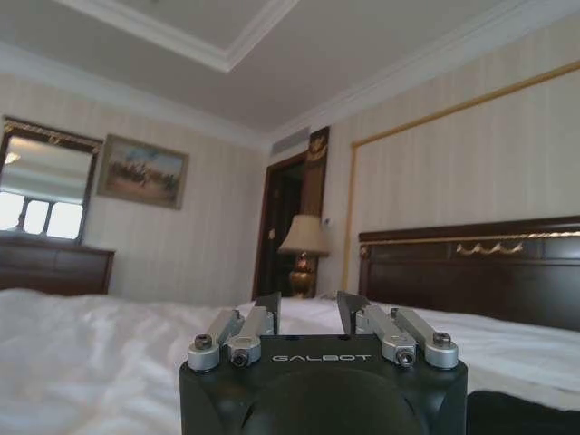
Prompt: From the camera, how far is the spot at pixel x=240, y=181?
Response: About 4130 mm from the camera.

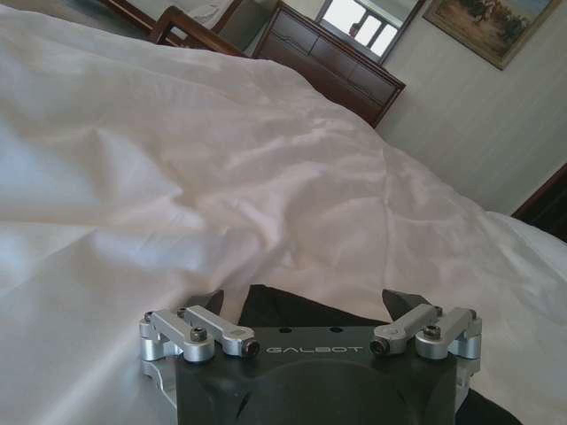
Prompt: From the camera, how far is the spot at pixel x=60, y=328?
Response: About 142 mm from the camera.

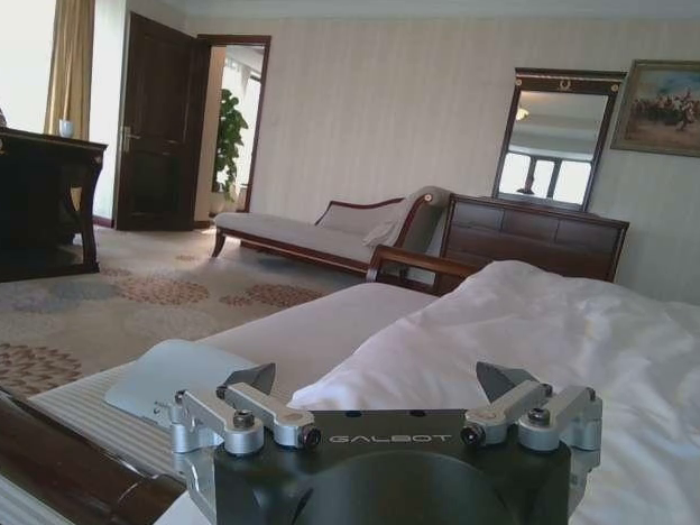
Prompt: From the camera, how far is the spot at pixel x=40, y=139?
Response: About 2293 mm from the camera.

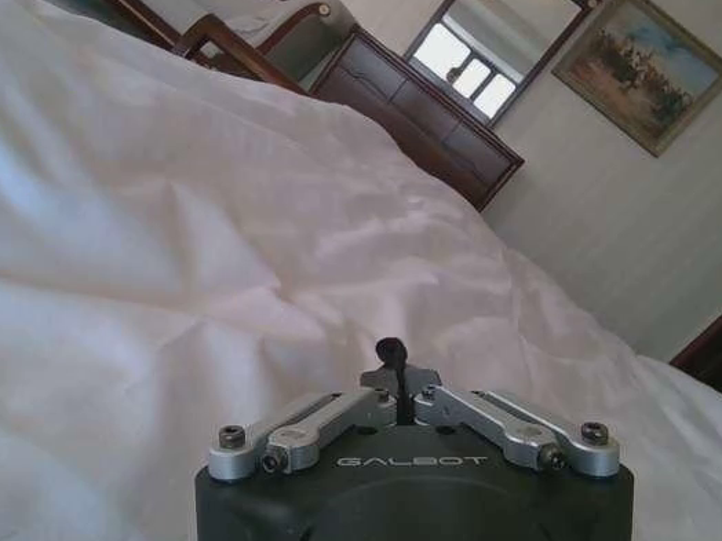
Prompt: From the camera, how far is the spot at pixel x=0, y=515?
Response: About 122 mm from the camera.

